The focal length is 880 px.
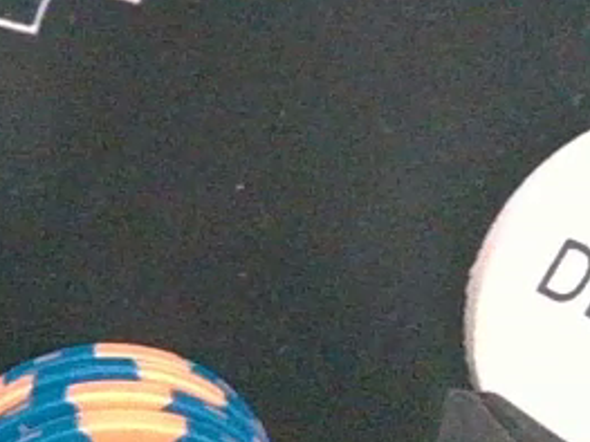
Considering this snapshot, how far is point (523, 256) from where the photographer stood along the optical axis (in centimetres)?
10.1

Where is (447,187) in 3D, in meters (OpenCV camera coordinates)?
(0.016, -0.004, 0.098)

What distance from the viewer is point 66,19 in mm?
84

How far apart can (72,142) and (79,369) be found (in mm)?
23

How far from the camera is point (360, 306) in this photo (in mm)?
100

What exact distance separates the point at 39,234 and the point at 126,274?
0.40 inches

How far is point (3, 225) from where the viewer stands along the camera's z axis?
0.09 metres

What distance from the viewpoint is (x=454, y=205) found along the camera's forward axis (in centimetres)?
9.9

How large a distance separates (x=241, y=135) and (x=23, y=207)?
0.02 m

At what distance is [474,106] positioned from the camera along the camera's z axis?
0.316 feet

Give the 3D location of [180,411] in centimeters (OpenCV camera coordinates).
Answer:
(-1.1, 1.8, 8.5)

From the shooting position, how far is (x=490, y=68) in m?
0.10

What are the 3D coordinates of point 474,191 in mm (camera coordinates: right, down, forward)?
(19, -3, 99)

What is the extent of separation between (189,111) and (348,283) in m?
0.03

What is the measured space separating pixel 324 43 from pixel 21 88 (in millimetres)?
31

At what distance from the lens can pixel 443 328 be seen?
103mm

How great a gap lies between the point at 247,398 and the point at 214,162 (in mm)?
27

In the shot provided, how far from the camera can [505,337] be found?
0.10m
